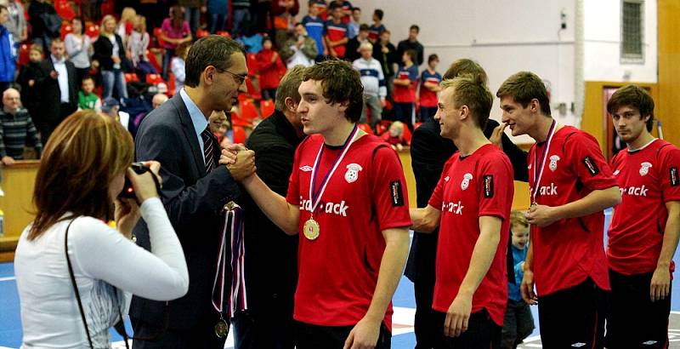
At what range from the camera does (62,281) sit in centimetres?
306

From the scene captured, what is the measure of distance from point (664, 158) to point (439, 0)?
2265 centimetres

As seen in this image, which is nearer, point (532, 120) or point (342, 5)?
point (532, 120)

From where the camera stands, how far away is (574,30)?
26.4 meters

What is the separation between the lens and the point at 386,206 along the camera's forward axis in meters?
4.14

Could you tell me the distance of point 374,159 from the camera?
4188mm

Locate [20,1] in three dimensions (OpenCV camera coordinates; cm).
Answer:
(-627, -340, 1931)

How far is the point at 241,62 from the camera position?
15.0 ft

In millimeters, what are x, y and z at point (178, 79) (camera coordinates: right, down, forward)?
(-3277, -1918, 19906)

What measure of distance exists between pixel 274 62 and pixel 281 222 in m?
18.2

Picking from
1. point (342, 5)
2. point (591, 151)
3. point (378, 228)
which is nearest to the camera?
point (378, 228)

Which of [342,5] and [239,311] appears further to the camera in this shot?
[342,5]

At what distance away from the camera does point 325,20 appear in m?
24.8

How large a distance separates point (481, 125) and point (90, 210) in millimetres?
2363

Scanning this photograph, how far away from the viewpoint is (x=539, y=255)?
5.41 metres

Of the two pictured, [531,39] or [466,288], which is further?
[531,39]

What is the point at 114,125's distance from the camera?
126 inches

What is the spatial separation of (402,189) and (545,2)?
2380 centimetres

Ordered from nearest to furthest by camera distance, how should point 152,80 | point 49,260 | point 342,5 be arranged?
point 49,260
point 152,80
point 342,5

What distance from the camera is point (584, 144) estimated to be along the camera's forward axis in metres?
5.29

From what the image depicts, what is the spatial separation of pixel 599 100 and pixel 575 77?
1227 millimetres

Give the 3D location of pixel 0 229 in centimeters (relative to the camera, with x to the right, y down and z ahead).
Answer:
(-499, 81, 1445)
